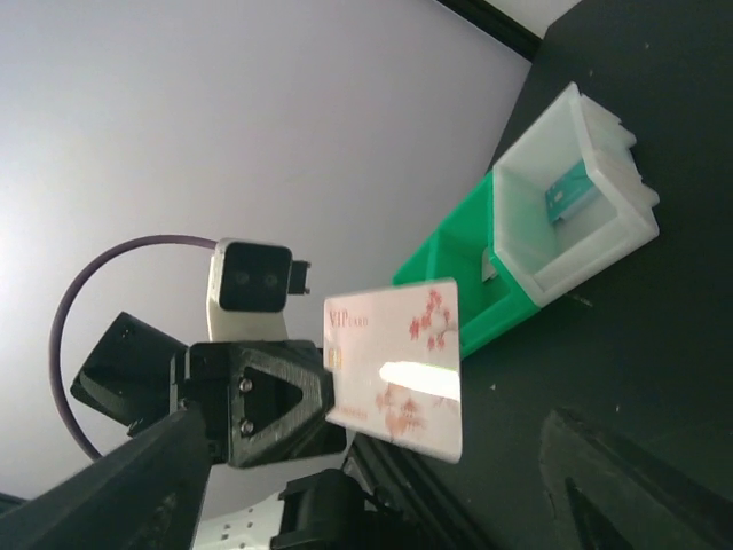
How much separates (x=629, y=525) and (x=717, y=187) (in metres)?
0.357

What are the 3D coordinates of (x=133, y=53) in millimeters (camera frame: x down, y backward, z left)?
(-331, -658, 339)

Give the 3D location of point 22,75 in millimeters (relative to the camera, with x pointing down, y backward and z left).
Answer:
(-283, -624, 478)

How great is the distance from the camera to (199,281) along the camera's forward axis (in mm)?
686

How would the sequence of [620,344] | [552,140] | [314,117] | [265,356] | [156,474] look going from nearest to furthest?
[156,474] < [265,356] < [620,344] < [552,140] < [314,117]

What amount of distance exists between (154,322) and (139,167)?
0.763 ft

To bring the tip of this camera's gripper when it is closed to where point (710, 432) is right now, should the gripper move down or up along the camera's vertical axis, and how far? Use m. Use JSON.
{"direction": "down", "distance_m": 0.059}

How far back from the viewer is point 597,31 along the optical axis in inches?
23.23

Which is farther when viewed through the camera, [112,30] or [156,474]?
[112,30]

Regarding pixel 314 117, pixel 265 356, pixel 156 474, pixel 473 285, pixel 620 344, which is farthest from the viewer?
pixel 314 117

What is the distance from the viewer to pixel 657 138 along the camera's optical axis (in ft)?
1.322

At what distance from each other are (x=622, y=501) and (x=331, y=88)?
2.469 ft

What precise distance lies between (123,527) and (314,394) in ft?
0.433

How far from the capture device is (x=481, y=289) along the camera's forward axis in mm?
565

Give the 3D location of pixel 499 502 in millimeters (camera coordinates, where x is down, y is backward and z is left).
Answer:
(202, -397, -123)

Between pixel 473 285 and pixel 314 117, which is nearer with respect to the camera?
pixel 473 285

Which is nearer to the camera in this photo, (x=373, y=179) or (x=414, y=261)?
(x=414, y=261)

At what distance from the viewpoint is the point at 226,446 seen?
245 millimetres

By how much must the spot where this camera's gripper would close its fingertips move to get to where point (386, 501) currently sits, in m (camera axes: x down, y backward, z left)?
(-0.004, 0.037, 0.000)

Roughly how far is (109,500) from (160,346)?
264mm

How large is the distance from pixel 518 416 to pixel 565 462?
14.45 inches

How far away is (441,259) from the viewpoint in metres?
0.561

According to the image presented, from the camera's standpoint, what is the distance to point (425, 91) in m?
0.772

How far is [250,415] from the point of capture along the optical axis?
23.2 centimetres

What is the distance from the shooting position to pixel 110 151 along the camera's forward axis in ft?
2.147

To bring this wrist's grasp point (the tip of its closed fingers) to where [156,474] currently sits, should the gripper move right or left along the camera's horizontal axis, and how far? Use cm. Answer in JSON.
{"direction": "left", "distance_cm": 3.7}

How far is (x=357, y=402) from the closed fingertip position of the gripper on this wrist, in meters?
0.082
